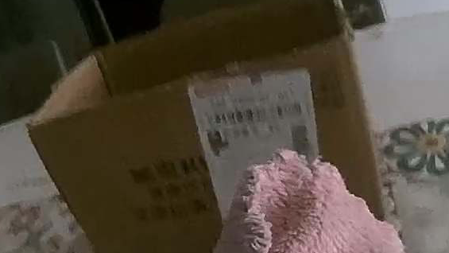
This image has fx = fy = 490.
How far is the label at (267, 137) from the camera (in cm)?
31.7
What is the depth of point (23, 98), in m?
0.853
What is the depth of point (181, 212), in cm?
35.2
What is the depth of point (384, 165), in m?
0.426
